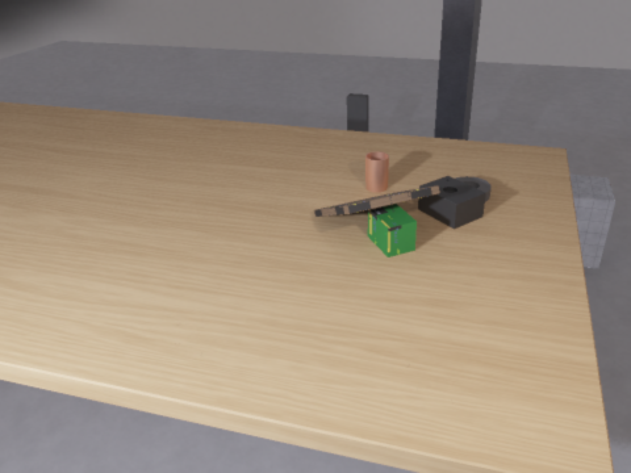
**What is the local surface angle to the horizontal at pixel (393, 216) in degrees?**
0°

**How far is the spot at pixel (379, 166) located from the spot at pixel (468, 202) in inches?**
6.9 in

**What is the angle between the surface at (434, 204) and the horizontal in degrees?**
90°

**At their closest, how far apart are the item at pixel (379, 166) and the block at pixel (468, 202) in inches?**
3.4 in

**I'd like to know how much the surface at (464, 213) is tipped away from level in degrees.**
90°

